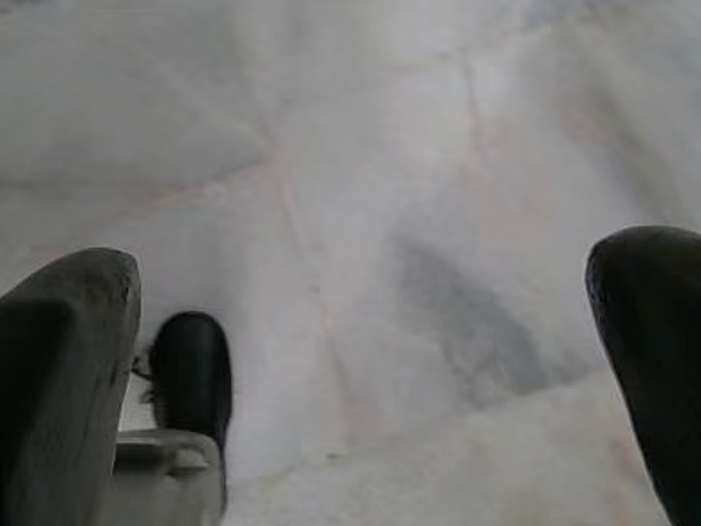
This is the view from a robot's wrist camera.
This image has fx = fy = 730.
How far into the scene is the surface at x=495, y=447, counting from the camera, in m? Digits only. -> 0.706
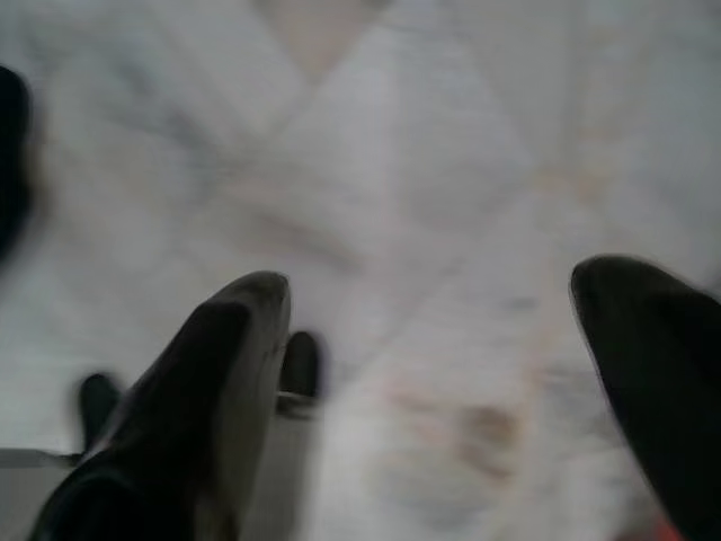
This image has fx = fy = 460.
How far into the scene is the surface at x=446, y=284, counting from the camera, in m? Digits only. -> 0.686
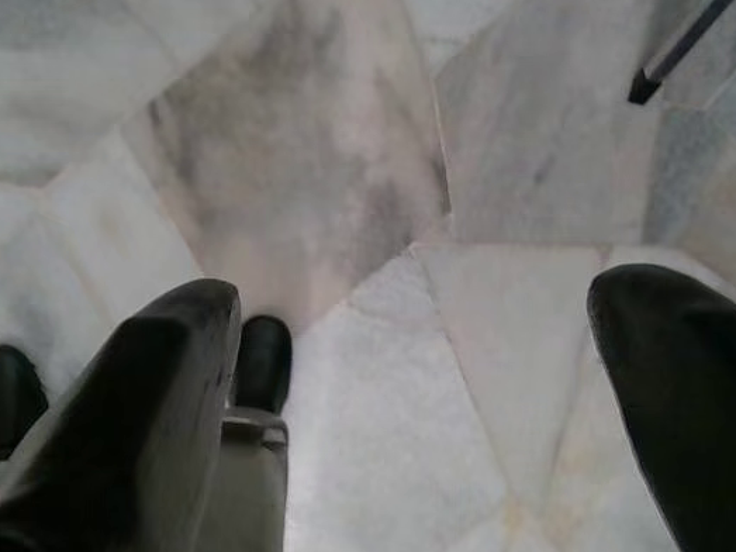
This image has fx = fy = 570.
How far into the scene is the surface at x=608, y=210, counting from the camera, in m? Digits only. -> 0.692
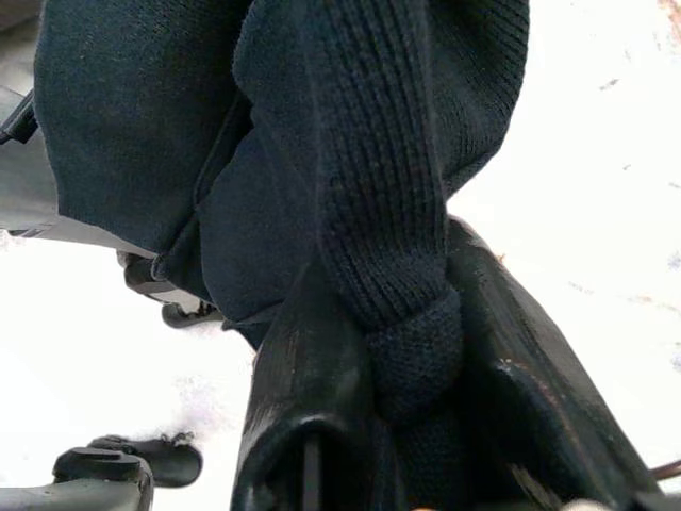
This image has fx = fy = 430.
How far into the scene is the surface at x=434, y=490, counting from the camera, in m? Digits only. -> 0.065
